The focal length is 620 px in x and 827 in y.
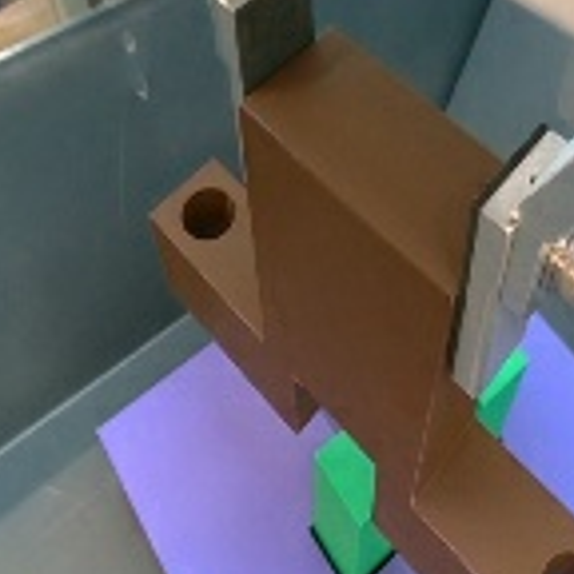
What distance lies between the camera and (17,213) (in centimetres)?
34.2

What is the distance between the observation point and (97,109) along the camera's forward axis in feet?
1.152

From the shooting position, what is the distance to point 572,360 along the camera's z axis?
1.098 ft

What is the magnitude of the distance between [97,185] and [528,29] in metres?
0.307

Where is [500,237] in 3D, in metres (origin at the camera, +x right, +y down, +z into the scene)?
(0.035, -0.006, 0.101)

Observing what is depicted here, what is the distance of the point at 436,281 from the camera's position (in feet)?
0.370

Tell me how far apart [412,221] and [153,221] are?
124 mm

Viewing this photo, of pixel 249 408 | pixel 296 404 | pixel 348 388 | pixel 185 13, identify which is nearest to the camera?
pixel 348 388

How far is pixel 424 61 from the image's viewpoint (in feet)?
1.530

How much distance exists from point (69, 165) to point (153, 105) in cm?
5.3

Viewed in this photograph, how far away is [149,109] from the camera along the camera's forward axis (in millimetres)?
367

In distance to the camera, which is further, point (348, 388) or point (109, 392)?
point (109, 392)

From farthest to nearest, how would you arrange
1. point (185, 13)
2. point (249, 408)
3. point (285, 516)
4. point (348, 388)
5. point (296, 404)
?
point (185, 13)
point (249, 408)
point (285, 516)
point (296, 404)
point (348, 388)

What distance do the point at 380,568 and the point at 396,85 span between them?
198 millimetres

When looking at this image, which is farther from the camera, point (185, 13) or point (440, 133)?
point (185, 13)

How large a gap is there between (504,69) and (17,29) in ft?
5.194

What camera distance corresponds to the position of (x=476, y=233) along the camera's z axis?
4.14 inches

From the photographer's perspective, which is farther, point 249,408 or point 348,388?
point 249,408

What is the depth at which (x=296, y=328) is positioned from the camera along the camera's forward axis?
0.553ft

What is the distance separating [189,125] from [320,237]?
10.31 inches

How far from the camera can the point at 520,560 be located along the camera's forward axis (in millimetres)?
153

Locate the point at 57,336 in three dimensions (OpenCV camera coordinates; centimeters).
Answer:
(-13.4, 2.3, 37.6)

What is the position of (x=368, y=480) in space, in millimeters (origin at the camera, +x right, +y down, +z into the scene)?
(33, 59, 246)
